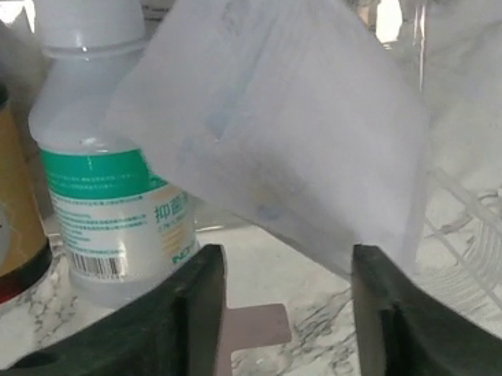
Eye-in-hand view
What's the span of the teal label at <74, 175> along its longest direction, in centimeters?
3.2 cm.
